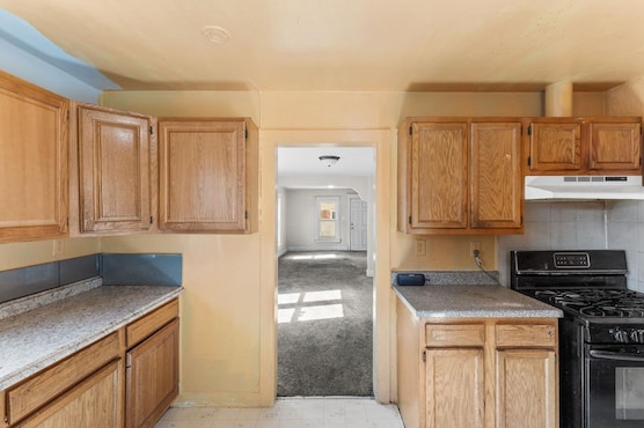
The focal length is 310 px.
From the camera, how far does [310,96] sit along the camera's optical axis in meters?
2.28

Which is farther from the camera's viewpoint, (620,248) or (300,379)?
(300,379)

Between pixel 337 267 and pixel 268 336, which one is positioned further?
pixel 337 267

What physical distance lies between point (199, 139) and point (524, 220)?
2186 millimetres

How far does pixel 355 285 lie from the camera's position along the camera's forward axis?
19.8 feet

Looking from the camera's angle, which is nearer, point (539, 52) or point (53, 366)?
point (53, 366)

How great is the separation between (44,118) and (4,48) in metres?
0.56

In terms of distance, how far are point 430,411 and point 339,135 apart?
181 cm

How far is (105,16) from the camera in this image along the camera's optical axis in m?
1.41

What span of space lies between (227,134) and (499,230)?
1.86 metres

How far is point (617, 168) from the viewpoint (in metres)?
1.93

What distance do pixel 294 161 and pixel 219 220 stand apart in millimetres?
3669

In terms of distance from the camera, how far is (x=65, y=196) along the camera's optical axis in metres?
1.61

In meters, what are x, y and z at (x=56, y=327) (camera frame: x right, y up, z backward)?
(-1.25, -0.54, -1.48)

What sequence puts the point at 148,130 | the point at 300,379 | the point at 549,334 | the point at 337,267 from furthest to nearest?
1. the point at 337,267
2. the point at 300,379
3. the point at 148,130
4. the point at 549,334

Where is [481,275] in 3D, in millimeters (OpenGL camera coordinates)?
(1165, -451, -2262)

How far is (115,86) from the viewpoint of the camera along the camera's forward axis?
87.0 inches

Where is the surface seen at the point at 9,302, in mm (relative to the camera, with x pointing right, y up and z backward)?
(-1639, -464, -1645)

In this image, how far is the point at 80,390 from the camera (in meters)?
1.40

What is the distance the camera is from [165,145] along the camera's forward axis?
79.4 inches

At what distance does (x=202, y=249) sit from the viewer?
2.32 metres

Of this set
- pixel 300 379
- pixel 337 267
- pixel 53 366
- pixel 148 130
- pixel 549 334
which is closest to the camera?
pixel 53 366

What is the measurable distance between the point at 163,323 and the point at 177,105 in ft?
5.07
